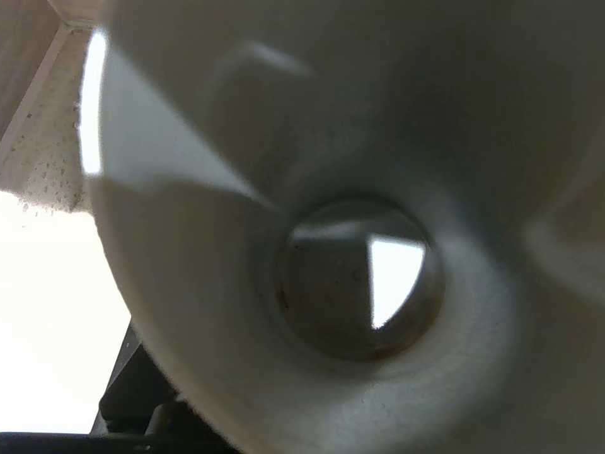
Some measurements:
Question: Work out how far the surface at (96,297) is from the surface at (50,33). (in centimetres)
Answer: Estimated: 14.1 cm.

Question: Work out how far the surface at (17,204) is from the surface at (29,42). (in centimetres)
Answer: Estimated: 8.2 cm.

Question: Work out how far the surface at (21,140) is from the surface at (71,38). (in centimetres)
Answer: Estimated: 6.4 cm.

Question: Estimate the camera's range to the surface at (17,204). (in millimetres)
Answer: Estimated at 211 mm.

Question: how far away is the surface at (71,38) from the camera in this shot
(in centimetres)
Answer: Around 23.5 cm.

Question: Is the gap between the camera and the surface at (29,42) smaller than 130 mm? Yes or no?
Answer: no

